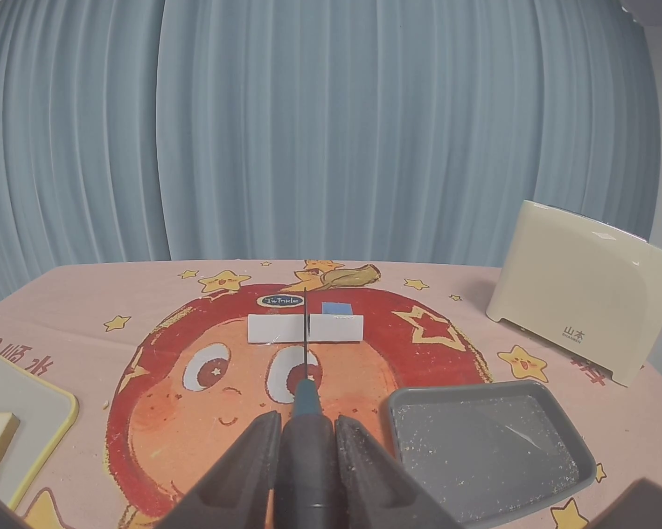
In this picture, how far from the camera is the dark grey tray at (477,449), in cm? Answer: ~12.7 centimeters
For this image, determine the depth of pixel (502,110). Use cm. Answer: ~78.7 centimeters
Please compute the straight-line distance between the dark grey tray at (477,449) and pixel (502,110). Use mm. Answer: ~1166 millimeters
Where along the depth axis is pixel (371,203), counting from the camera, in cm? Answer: ~91.7 centimeters
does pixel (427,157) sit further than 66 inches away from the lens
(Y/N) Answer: N
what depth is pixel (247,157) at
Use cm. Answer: ~86.5 centimeters
